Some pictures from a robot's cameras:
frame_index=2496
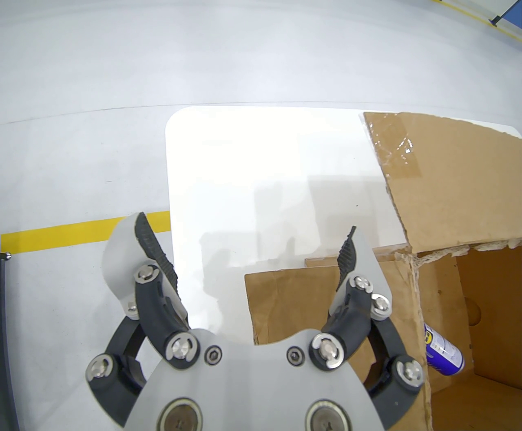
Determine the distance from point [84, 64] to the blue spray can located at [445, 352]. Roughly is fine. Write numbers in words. One hundred seventy-six centimetres
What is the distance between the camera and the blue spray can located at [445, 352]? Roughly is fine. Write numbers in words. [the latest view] Twenty-four centimetres
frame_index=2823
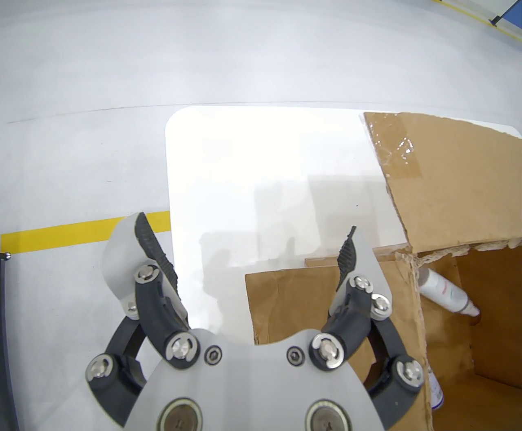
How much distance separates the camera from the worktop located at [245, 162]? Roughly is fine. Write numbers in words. Thirty centimetres
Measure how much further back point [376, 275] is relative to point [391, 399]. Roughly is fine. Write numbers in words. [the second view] Three centimetres
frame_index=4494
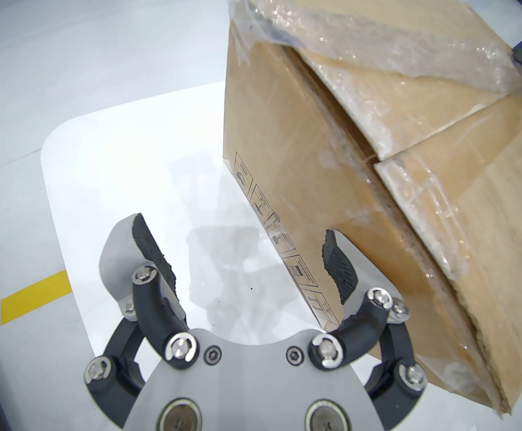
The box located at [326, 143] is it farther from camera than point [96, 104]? No
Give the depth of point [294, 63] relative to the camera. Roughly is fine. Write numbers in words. Nine centimetres
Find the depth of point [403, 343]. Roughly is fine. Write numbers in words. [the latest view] Seven centimetres
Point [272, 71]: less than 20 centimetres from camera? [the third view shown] Yes
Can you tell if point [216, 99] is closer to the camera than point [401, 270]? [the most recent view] No
